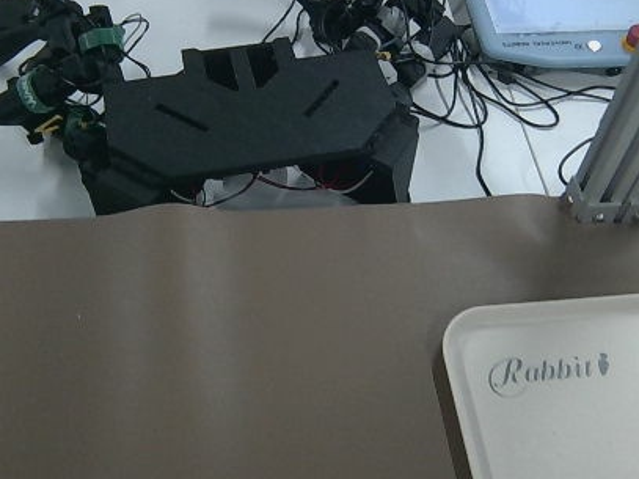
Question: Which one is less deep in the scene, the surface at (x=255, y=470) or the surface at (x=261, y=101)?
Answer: The surface at (x=255, y=470).

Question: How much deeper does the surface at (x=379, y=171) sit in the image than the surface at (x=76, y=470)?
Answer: 15.0 cm.

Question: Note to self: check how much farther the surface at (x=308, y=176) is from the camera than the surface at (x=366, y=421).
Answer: 16.8 cm.

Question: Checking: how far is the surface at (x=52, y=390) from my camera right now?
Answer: 50.9 cm.

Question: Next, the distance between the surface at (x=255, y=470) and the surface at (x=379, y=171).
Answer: 27.1 cm.

